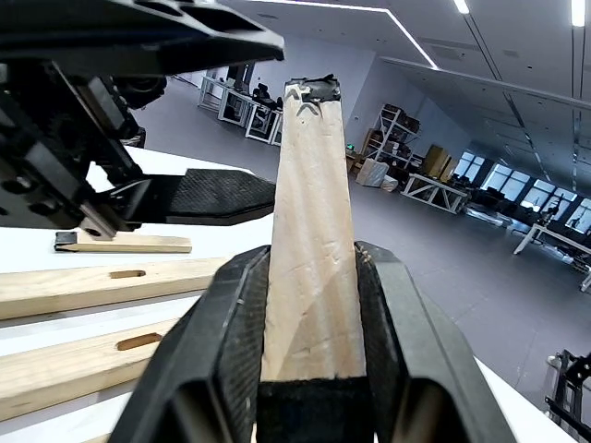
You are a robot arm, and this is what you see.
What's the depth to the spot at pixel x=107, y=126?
12.2 cm
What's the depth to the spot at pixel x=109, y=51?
7.2 cm
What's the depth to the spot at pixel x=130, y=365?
21.4 cm
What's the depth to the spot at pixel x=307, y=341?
7.9 cm
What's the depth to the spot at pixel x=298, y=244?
9.2 cm
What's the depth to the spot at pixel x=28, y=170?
8.8 cm
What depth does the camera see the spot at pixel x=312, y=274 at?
8.7 cm
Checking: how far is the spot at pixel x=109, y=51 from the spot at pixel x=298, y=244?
7.3 cm
